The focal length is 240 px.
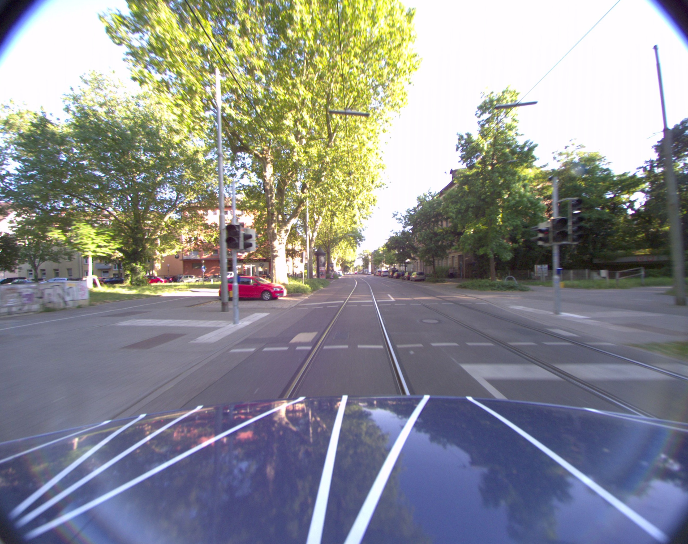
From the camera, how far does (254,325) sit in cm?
824

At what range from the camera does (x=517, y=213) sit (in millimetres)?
17575

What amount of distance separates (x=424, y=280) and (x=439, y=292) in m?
17.1

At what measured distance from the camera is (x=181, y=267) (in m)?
60.0

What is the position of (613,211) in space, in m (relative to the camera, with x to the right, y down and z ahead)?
(30.86, -7.21, 27.80)

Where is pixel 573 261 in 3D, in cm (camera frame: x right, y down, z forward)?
(2753, -158, 2908)

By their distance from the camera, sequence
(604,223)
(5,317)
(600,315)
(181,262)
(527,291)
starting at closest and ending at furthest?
1. (600,315)
2. (5,317)
3. (527,291)
4. (604,223)
5. (181,262)

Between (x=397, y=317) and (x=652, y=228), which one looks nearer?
(x=397, y=317)

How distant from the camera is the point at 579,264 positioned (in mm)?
29880

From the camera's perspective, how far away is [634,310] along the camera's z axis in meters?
8.54

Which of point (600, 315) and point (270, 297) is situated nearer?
point (600, 315)

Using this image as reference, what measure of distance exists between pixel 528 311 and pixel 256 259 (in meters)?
46.2

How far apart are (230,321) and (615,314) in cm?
1308

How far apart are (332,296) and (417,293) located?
5761mm

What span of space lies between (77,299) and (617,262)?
4493cm

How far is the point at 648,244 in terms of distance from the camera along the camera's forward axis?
1089 inches

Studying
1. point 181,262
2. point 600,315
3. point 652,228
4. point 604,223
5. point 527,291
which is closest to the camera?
point 600,315

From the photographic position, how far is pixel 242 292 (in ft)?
45.8

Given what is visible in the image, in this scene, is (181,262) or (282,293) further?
(181,262)

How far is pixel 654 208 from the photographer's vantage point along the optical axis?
72.6 ft

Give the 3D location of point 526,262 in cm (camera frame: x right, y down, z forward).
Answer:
(2172, -143, 2903)

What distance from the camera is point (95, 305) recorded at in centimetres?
1216

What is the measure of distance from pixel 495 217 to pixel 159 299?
23431mm
